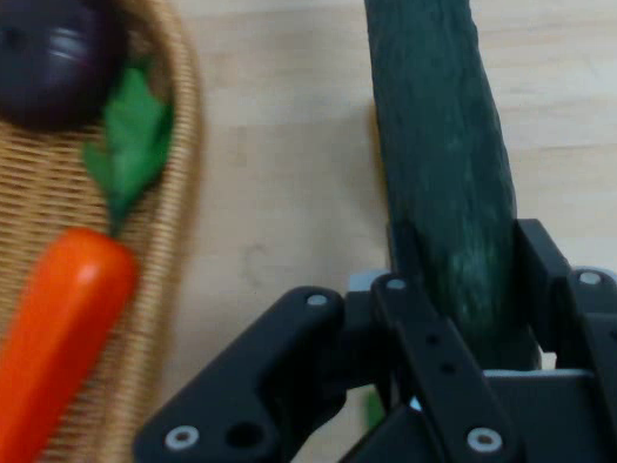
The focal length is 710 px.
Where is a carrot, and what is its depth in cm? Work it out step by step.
Location: (46, 333)
Edges: (9, 331), (88, 375)
Span in the image = √((88 − 9)² + (375 − 331)²) = 90 px
Actual span ≈ 4.1 cm
Depth = focal length × actual span / span in the image = 710 × 4.1 / 90 = 32.3 cm
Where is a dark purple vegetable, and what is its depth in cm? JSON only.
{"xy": [48, 48], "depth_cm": 34.4}
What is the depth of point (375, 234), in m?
0.356
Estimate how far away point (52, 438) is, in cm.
33.3
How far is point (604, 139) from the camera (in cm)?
36.6
